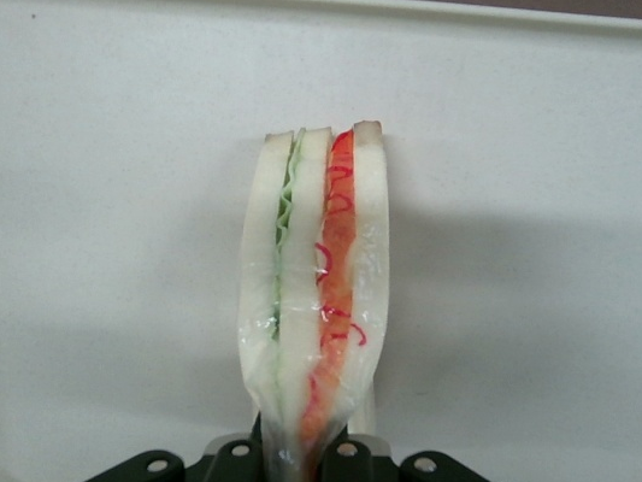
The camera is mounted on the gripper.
- Can you tell if the surface at (34, 136) is more than 10 cm away from the camera?
- yes
- is there a sandwich here
- yes
